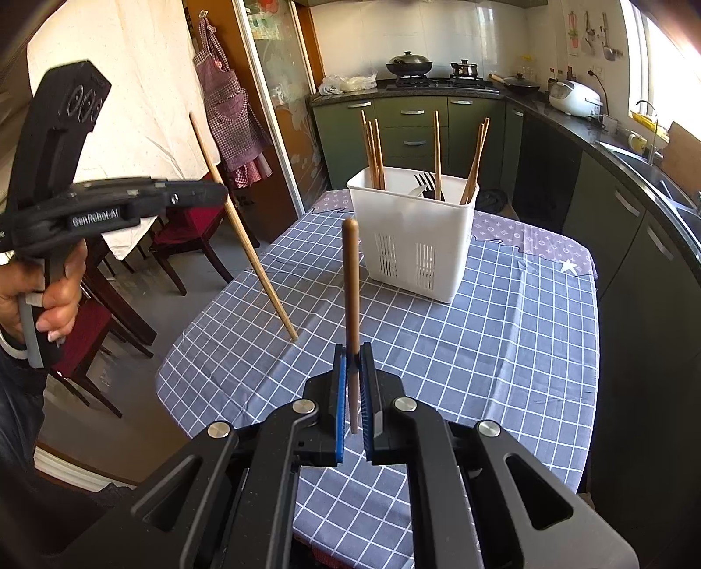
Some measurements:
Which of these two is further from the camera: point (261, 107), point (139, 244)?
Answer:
Point (139, 244)
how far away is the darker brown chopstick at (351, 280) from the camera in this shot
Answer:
About 103 millimetres
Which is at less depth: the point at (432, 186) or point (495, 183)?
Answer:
The point at (432, 186)
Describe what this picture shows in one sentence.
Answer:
In a kitchen with dark green cabinets, a black gripper holds a brown wooden stick over a table with a blue checked cloth, where a white plastic container holds more sticks and a dark fork.
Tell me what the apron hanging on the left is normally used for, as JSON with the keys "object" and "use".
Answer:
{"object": "apron", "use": "protecting clothes from spills and stains while cooking"}
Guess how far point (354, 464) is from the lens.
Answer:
About 237 millimetres
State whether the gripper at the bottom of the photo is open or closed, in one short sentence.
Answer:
The gripper is closed around a thin brown stick.
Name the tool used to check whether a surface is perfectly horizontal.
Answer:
A spirit level
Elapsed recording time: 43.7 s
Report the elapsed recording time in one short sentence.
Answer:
The elapsed recording time is 43.7 seconds.
